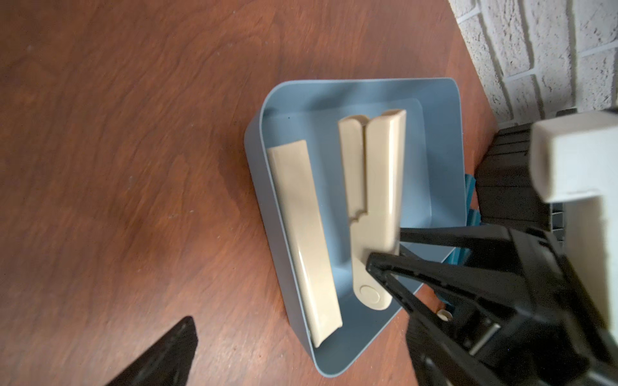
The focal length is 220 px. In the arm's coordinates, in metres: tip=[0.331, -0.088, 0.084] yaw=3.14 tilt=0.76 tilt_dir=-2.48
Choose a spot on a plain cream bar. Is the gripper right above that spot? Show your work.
Plain cream bar: at (300, 234)
Where the gripper would land: (244, 270)
Error right in the image ≈ 0.022 m
Error up in the image ≈ 0.027 m
Image right, in the arm's axes = (cos(yaw), sin(yaw)) = (cos(3.14), sin(3.14)) = (-1.000, 0.002)
Image up, in the arm's axes = (-sin(yaw), cos(yaw)) = (-0.002, -1.000)
Move = error right × image right + error up × image up = 0.022 × (-1.000, 0.002) + 0.027 × (-0.002, -1.000) = (-0.022, -0.027) m
New position = tip + move = (0.331, -0.088) + (-0.022, -0.027) = (0.309, -0.115) m
Distance to move = √((-0.022)² + (-0.027)²) = 0.035 m
Lined up (within 0.02 m)? 0.035 ≥ 0.02, so no
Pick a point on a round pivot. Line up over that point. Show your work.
Round pivot: at (369, 295)
Where the gripper would land: (244, 270)
Error right in the image ≈ 0.080 m
Error up in the image ≈ -0.022 m
Image right, in the arm's axes = (cos(yaw), sin(yaw)) = (cos(3.14), sin(3.14)) = (-1.000, 0.002)
Image up, in the arm's axes = (-sin(yaw), cos(yaw)) = (-0.002, -1.000)
Move = error right × image right + error up × image up = 0.080 × (-1.000, 0.002) + (-0.022) × (-0.002, -1.000) = (-0.080, 0.022) m
New position = tip + move = (0.331, -0.088) + (-0.080, 0.022) = (0.251, -0.066) m
Distance to move = √((-0.080)² + 0.022²) = 0.083 m
Lined up to begin with (within 0.02 m)? 0.083 ≥ 0.02, so no
